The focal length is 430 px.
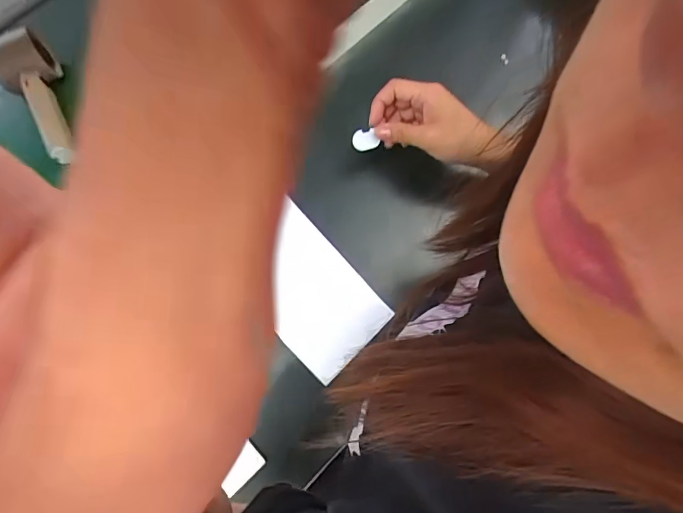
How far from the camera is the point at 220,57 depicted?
53.6 centimetres

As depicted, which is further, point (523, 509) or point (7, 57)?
point (7, 57)

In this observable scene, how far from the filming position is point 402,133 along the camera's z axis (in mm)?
429

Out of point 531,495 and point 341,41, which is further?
point 341,41

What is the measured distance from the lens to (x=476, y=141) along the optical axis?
40.7 cm

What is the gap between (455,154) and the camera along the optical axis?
0.419 metres

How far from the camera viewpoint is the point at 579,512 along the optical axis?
142 mm

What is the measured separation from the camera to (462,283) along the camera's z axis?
0.329 m

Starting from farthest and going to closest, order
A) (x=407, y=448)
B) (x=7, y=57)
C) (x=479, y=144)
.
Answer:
1. (x=7, y=57)
2. (x=479, y=144)
3. (x=407, y=448)

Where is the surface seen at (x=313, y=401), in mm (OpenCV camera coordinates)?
(-28, 141, 421)

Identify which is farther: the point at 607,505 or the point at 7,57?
the point at 7,57

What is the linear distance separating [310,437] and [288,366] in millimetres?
69

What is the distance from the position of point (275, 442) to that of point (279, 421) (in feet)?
0.060

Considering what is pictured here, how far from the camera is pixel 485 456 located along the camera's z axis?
0.172 metres

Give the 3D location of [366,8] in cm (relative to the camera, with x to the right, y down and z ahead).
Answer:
(3.1, -30.9, 54.1)

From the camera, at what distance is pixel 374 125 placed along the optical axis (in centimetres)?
44.4

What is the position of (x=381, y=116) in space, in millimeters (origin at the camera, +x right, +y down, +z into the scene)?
(40, -142, 439)

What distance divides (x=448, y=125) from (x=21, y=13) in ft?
1.848

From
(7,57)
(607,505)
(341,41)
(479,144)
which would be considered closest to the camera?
(607,505)

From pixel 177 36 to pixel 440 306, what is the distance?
427 mm

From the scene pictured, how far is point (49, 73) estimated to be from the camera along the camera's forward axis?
1.584 ft

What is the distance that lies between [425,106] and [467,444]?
0.322 meters

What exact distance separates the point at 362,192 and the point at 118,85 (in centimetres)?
35.7
